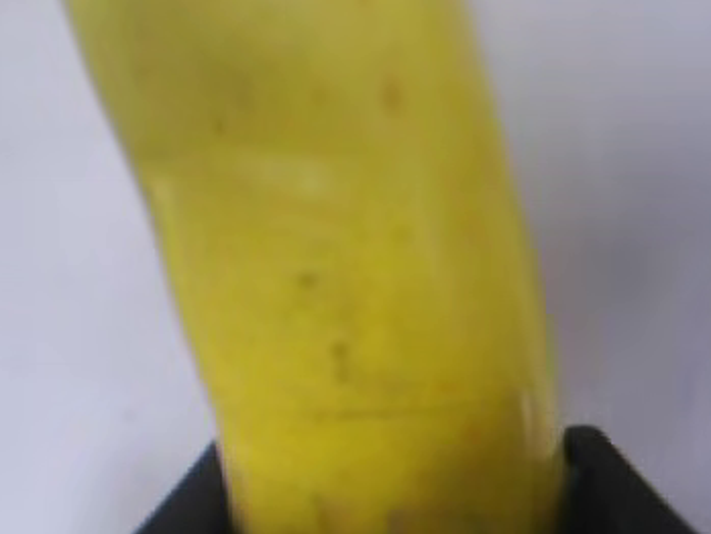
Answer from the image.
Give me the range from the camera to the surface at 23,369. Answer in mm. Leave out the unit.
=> 129
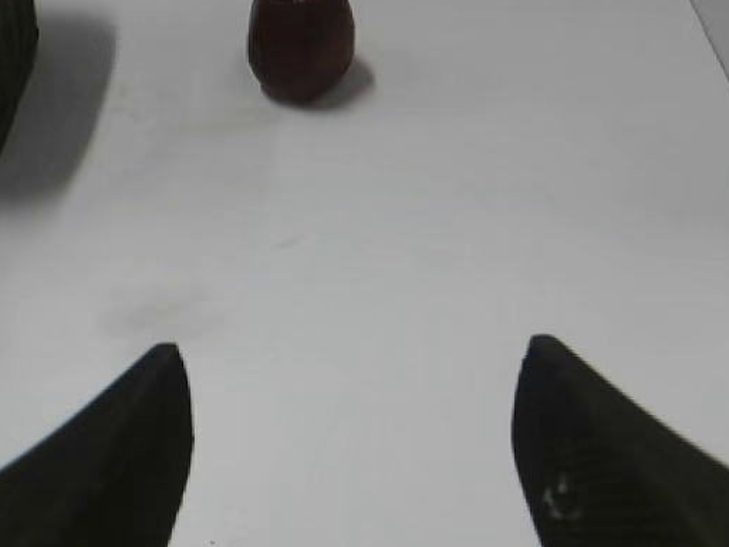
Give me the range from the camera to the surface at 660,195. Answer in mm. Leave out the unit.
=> 401
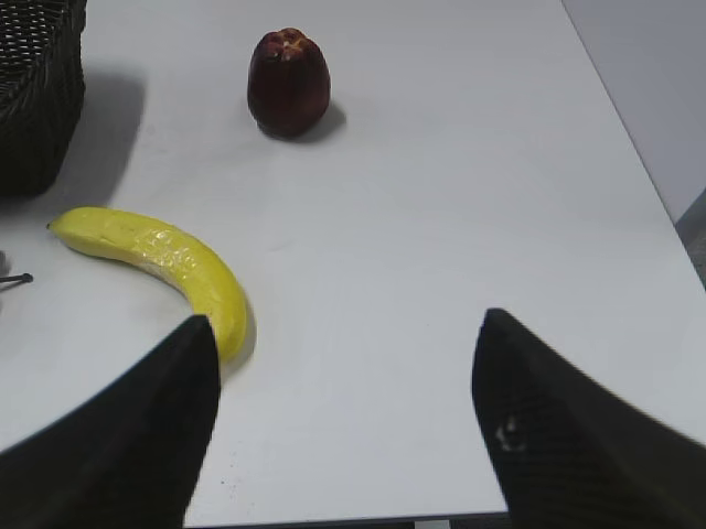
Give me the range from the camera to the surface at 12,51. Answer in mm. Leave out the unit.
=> 465
